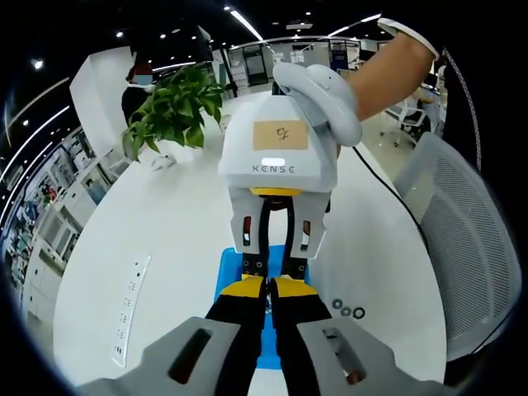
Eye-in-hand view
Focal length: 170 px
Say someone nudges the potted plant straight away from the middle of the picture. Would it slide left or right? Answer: left
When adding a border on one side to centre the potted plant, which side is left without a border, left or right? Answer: right
